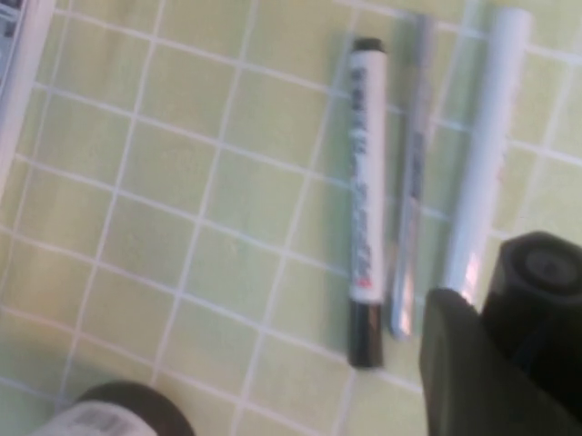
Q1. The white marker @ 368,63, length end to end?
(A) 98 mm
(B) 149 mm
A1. B

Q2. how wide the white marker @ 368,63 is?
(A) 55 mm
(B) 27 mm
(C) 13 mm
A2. C

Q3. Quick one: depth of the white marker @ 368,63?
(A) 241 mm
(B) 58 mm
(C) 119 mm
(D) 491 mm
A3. A

